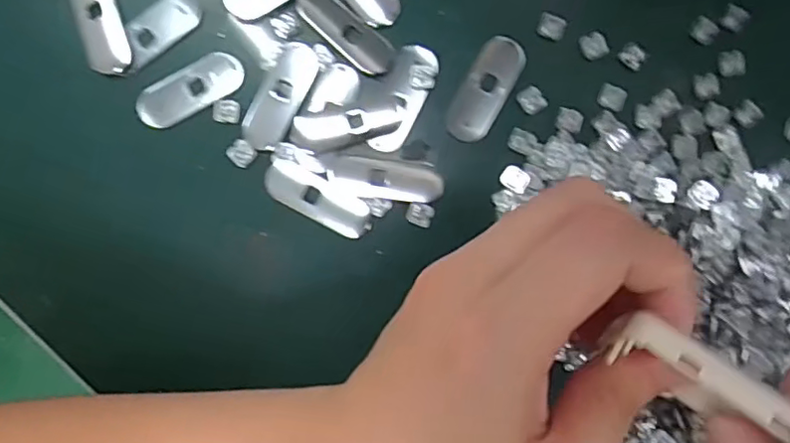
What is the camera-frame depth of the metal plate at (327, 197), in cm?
27.6
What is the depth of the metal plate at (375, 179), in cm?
27.5
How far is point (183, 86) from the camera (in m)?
0.28
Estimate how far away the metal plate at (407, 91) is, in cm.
27.4
